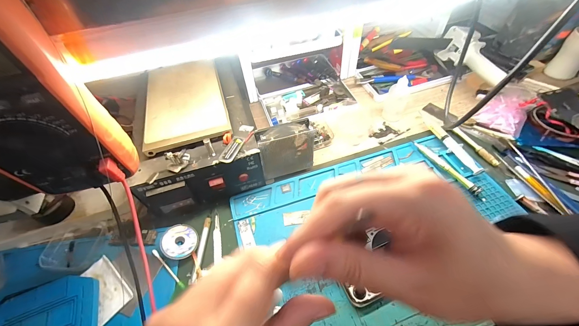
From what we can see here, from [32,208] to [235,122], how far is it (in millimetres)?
251

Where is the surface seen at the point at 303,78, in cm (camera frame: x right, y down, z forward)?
(2.9, -18.0, 52.0)

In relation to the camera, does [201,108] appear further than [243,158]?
Yes

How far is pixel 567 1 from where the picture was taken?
0.41 metres

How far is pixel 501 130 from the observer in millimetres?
405

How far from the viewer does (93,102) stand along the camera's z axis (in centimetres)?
19.2

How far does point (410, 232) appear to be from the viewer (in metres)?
0.11

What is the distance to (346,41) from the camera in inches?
18.37

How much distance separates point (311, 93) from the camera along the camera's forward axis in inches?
20.10

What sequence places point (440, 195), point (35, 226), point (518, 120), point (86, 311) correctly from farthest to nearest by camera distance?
point (518, 120) → point (35, 226) → point (86, 311) → point (440, 195)

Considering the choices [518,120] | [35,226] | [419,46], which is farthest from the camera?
[419,46]

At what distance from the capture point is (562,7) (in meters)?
0.42

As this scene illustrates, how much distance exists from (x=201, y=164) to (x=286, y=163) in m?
0.12

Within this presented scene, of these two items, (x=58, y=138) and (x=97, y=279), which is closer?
(x=58, y=138)

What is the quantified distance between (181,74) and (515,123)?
1.813 ft

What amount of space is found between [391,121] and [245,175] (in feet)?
0.94

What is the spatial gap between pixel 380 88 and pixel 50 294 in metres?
0.61

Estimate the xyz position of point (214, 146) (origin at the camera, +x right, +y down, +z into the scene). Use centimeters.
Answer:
(-9.8, -2.1, 31.9)

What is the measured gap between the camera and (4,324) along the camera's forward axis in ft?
0.86

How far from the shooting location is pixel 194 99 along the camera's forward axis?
360 mm

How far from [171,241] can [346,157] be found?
28.8 centimetres

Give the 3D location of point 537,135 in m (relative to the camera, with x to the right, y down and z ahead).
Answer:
(0.401, -0.045, 0.396)

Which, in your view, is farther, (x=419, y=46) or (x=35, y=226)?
(x=419, y=46)
